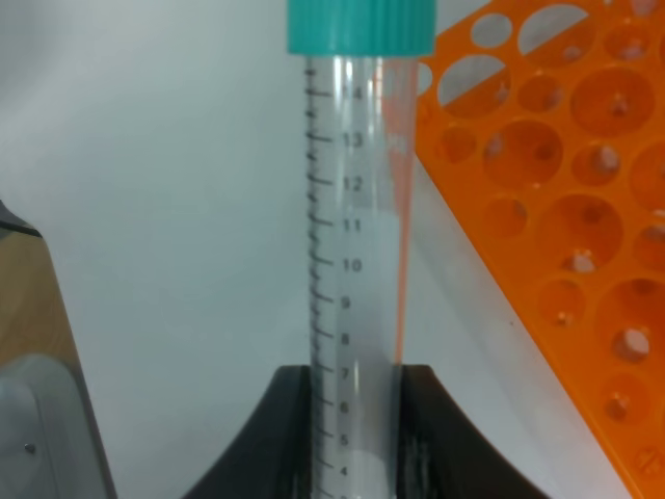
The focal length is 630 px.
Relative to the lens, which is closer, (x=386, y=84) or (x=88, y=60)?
(x=386, y=84)

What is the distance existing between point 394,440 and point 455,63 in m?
0.21

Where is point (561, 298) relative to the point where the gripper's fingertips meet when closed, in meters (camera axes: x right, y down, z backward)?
(0.079, -0.012, -0.108)

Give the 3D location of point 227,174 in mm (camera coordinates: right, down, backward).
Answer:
(-52, -37, -305)

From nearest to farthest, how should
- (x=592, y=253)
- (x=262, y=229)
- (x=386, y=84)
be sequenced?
(x=386, y=84) → (x=592, y=253) → (x=262, y=229)

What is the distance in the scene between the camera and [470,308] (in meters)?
0.27

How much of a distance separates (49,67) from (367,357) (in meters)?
0.31

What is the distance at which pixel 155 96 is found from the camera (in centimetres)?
32.4

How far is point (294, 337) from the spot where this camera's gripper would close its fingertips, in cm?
17.2

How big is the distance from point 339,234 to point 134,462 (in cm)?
4.9

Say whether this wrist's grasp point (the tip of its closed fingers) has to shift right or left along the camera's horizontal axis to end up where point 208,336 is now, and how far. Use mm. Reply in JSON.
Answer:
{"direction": "left", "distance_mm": 62}

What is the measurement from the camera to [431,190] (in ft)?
0.95

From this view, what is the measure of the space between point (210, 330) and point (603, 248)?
0.572 feet

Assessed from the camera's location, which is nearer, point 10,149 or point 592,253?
point 592,253

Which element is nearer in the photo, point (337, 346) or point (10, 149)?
point (337, 346)

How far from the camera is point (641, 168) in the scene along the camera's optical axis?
22.3 centimetres

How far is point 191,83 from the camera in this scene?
31.8 centimetres

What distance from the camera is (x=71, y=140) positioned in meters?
0.34

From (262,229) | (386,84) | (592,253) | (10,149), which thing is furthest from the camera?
(10,149)

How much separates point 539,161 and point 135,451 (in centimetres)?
19.0

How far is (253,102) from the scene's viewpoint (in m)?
0.31

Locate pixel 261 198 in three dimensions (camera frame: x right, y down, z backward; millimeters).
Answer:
(-35, -25, -299)

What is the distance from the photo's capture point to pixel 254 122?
30.4cm

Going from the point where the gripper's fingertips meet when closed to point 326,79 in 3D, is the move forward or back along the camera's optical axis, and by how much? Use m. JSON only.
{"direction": "back", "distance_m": 0.026}

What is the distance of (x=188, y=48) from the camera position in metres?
0.32

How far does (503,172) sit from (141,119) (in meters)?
0.18

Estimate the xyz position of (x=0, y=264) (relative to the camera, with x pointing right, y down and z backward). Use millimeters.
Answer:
(-341, 14, -653)
